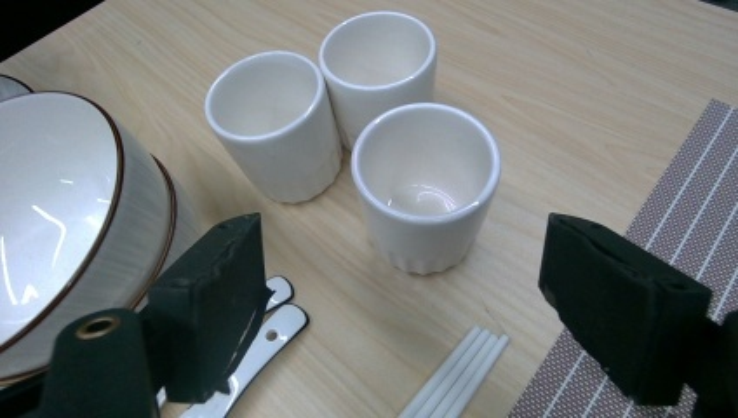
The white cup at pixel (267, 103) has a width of 2.3 inches.
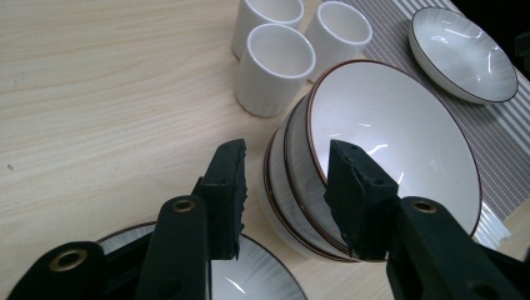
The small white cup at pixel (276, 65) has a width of 2.2 inches.
